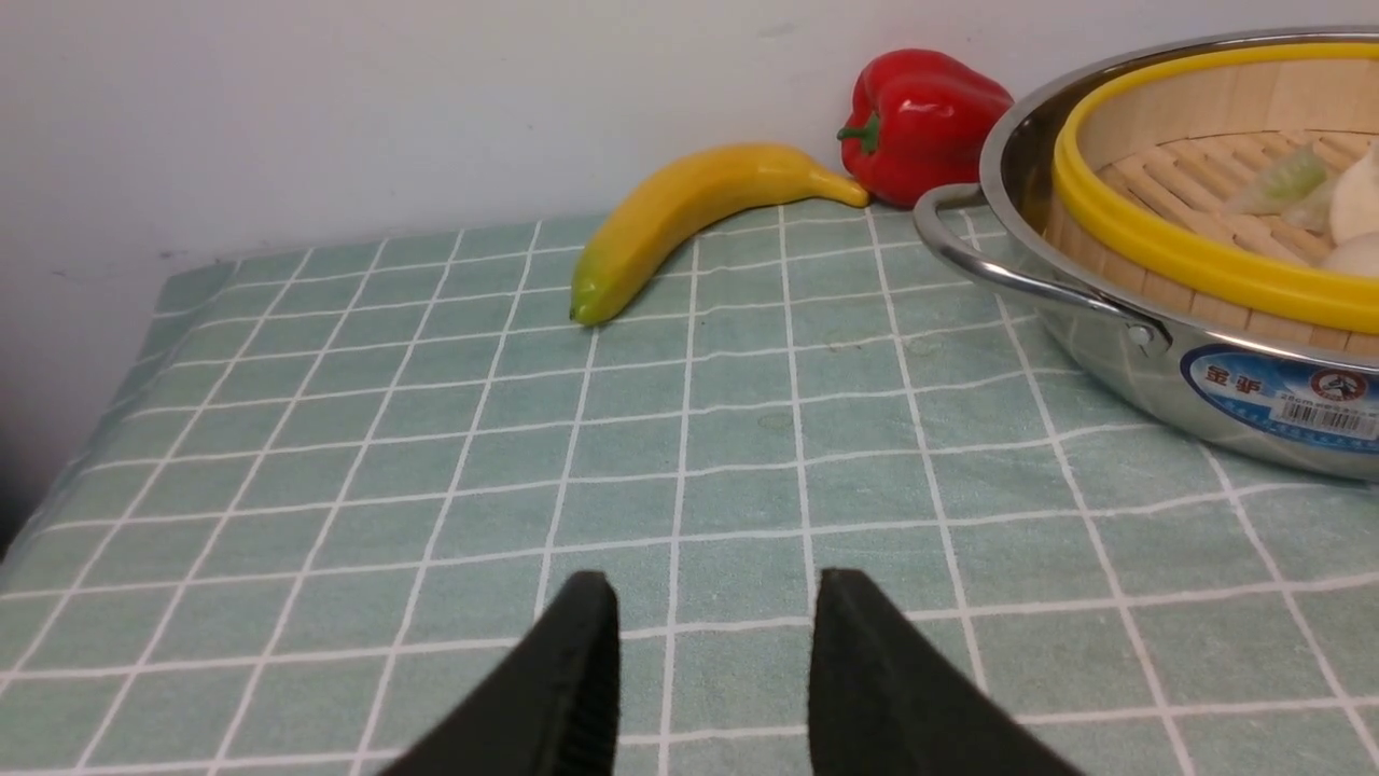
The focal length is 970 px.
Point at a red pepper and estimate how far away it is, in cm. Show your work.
Location: (931, 106)
Edge pixels: (885, 200), (950, 57)
Size in pixels = sqrt((950 - 885)^2 + (200 - 57)^2) = 157 px
Actual size ≈ 7.7 cm
Depth = focal length * actual size / size in pixels = 970 * 7.7 / 157 = 47.6 cm
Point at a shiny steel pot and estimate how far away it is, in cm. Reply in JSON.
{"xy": [1262, 397], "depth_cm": 29.5}
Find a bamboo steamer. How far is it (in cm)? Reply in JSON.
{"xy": [1170, 136], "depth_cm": 44.7}
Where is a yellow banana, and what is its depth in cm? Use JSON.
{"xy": [729, 179], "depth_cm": 51.7}
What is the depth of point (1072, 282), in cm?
31.7
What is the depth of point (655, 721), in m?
0.29
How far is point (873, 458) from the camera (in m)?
0.37
